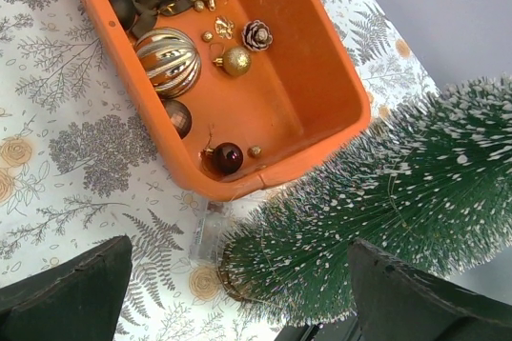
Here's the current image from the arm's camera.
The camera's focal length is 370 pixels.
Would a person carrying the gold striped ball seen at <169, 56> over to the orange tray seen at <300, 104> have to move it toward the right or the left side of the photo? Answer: right
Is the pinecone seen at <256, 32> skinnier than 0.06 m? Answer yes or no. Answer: yes
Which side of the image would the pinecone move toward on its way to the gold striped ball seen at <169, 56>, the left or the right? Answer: left
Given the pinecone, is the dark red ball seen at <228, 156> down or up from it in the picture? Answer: down
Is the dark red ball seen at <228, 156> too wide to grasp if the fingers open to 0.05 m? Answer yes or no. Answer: no
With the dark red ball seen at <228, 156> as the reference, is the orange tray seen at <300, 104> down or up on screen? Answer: up
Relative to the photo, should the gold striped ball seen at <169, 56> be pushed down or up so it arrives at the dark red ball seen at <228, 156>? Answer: down
